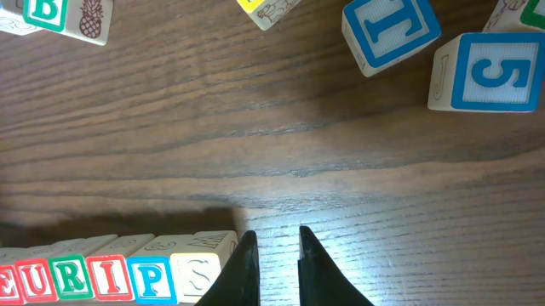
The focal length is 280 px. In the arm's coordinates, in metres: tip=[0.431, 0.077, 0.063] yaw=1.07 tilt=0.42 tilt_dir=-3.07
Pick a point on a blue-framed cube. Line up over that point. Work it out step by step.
Blue-framed cube: pixel (150, 272)
Where the gripper would land: (298, 201)
Error right in the image ≈ -0.082 m
Error up in the image ≈ -0.042 m
Image right, in the arm's axes = (cos(yaw), sin(yaw)) = (cos(1.07), sin(1.07)) = (0.480, 0.877)
Image up, in the arm's axes = (-sin(yaw), cos(yaw)) = (-0.877, 0.480)
Move = error right · image right + error up · image up = -0.082 · (0.480, 0.877) + (-0.042) · (-0.877, 0.480) = (-0.003, -0.092) m
Goal = tip + move = (0.431, 0.077) + (-0.003, -0.092) = (0.428, -0.015) m
Distance to move = √((-0.003)² + (-0.092)²) = 0.092 m
Lined up to begin with (within 0.02 m)? 0.092 ≥ 0.02, so no
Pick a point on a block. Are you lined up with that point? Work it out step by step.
Block: pixel (487, 72)
Where the gripper would land: (298, 201)
Error right in the image ≈ 0.079 m
Error up in the image ≈ 0.065 m
Image right, in the arm's axes = (cos(yaw), sin(yaw)) = (cos(1.07), sin(1.07)) = (0.480, 0.877)
Image up, in the arm's axes = (-sin(yaw), cos(yaw)) = (-0.877, 0.480)
Move = error right · image right + error up · image up = 0.079 · (0.480, 0.877) + 0.065 · (-0.877, 0.480) = (-0.019, 0.100) m
Goal = tip + move = (0.431, 0.077) + (-0.019, 0.100) = (0.412, 0.177) m
Distance to move = √((-0.019)² + 0.100²) = 0.102 m
Lined up (within 0.02 m)? 0.102 ≥ 0.02, so no
